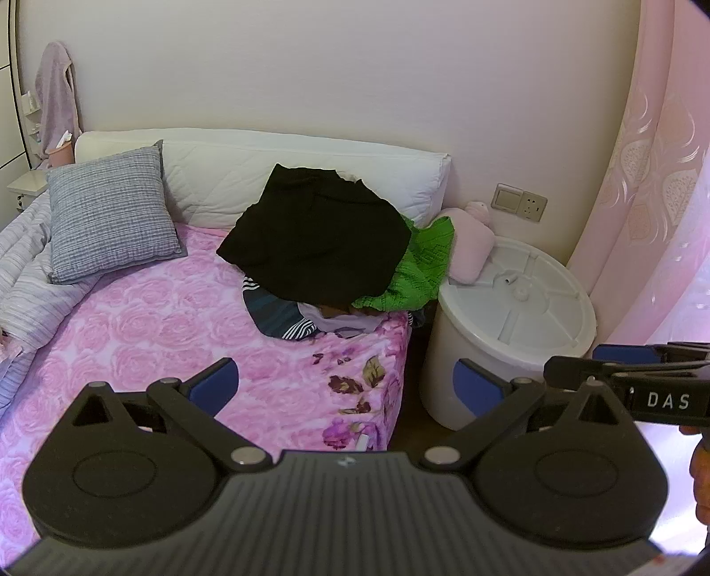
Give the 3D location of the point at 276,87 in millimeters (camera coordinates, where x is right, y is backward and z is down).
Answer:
(-211, -828, -598)

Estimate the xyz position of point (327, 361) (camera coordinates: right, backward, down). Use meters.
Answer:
(-0.041, -0.627, 0.130)

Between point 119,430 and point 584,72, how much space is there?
105.5 centimetres

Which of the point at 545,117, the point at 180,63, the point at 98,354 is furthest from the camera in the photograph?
the point at 180,63

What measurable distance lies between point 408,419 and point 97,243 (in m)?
1.074

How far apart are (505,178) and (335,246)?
54.7 cm

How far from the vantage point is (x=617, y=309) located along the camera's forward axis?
0.634 metres

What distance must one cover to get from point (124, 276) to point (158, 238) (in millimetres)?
153

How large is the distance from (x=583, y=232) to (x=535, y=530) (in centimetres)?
103.4

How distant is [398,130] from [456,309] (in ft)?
1.673

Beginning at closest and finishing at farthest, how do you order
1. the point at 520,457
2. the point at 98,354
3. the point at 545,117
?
the point at 520,457 < the point at 98,354 < the point at 545,117

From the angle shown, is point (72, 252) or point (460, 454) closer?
point (460, 454)

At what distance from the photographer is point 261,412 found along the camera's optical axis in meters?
0.553

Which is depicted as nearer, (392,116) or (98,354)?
(98,354)

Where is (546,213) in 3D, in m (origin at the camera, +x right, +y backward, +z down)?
(0.601, -0.869, -0.240)

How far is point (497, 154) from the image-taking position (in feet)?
2.652

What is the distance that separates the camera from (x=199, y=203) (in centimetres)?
88.5

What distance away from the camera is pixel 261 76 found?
2.661ft

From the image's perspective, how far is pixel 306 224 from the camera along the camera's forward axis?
73.3cm

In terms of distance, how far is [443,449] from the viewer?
6.5 cm

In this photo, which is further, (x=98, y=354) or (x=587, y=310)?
(x=587, y=310)

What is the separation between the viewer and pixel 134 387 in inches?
22.23

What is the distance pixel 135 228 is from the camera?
0.742m
